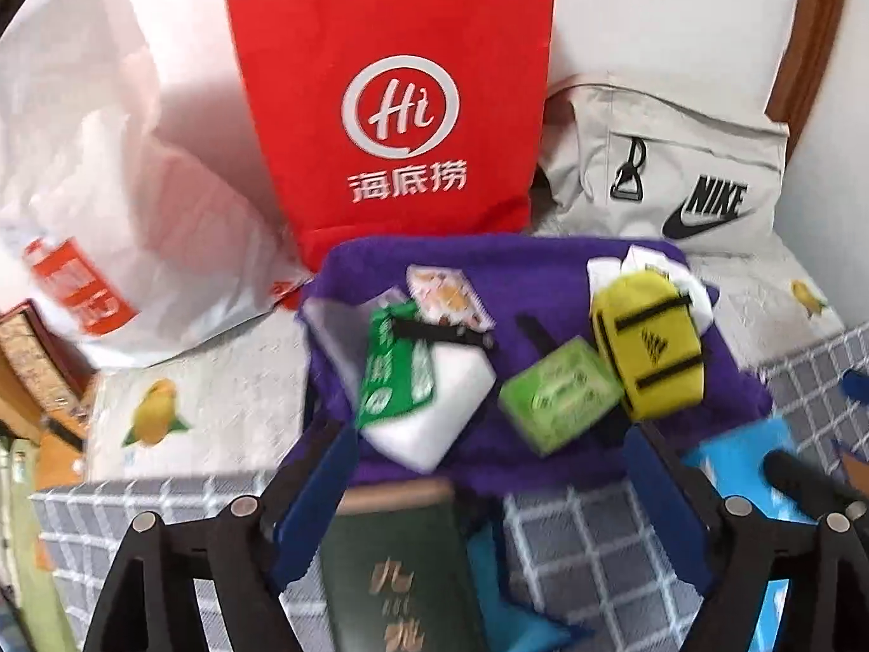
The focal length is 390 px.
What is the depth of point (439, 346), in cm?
26.1
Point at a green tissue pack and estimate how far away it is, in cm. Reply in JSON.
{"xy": [558, 395], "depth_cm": 25.9}
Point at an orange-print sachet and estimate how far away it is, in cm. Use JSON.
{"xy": [447, 296], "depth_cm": 31.2}
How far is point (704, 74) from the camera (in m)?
0.41
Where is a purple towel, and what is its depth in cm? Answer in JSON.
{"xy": [549, 274], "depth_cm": 35.4}
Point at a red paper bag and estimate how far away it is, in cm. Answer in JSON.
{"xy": [403, 96], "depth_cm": 23.9}
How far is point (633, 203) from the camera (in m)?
0.35
